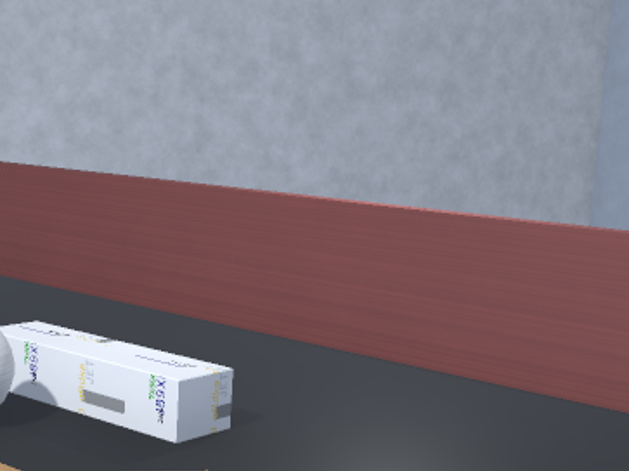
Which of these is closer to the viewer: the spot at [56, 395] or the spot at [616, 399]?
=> the spot at [56, 395]
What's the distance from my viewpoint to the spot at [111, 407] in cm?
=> 69.8 centimeters
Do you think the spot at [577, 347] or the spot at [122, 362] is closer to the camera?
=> the spot at [122, 362]
